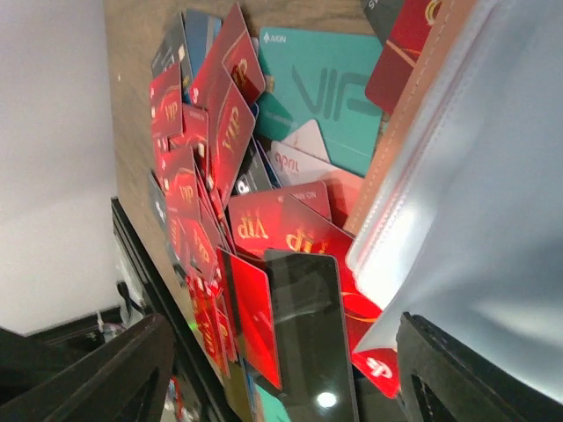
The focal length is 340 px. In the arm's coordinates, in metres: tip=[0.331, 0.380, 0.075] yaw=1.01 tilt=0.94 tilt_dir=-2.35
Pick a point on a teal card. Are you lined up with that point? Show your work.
Teal card: pixel (318, 72)
Going straight down, the gripper lands at: (374, 295)
Offset right in the picture: about -0.053 m
Offset up in the picture: about 0.078 m
Picture right, in the arm's axes = (cos(yaw), sin(yaw)) = (cos(1.01), sin(1.01)) = (0.532, 0.847)
Picture up, in the arm's axes = (-sin(yaw), cos(yaw)) = (-0.847, 0.532)
Move = offset right * picture right + offset up * picture up = -0.053 * (0.532, 0.847) + 0.078 * (-0.847, 0.532) = (-0.094, -0.003) m
New position = tip + move = (0.331, 0.380) + (-0.094, -0.003) = (0.237, 0.377) m
Distance to move = sqrt((-0.094)^2 + (-0.003)^2) = 0.094 m
Lined up (within 0.02 m)? 0.094 >= 0.02, so no
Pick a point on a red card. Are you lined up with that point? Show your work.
Red card: pixel (164, 90)
Going straight down, the gripper lands at: (374, 295)
Offset right in the picture: about -0.239 m
Offset up in the picture: about 0.083 m
Picture right, in the arm's axes = (cos(yaw), sin(yaw)) = (cos(1.01), sin(1.01)) = (0.532, 0.847)
Picture up, in the arm's axes = (-sin(yaw), cos(yaw)) = (-0.847, 0.532)
Move = offset right * picture right + offset up * picture up = -0.239 * (0.532, 0.847) + 0.083 * (-0.847, 0.532) = (-0.197, -0.158) m
New position = tip + move = (0.331, 0.380) + (-0.197, -0.158) = (0.134, 0.222) m
Distance to move = sqrt((-0.197)^2 + (-0.158)^2) = 0.253 m
Lined up (within 0.02 m)? 0.253 >= 0.02, so no
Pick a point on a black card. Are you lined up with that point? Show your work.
Black card: pixel (172, 50)
Going straight down, the gripper lands at: (374, 295)
Offset right in the picture: about -0.217 m
Offset up in the picture: about 0.111 m
Picture right, in the arm's axes = (cos(yaw), sin(yaw)) = (cos(1.01), sin(1.01)) = (0.532, 0.847)
Picture up, in the arm's axes = (-sin(yaw), cos(yaw)) = (-0.847, 0.532)
Move = offset right * picture right + offset up * picture up = -0.217 * (0.532, 0.847) + 0.111 * (-0.847, 0.532) = (-0.209, -0.125) m
New position = tip + move = (0.331, 0.380) + (-0.209, -0.125) = (0.122, 0.255) m
Distance to move = sqrt((-0.209)^2 + (-0.125)^2) = 0.244 m
Lined up (within 0.02 m)? 0.244 >= 0.02, so no
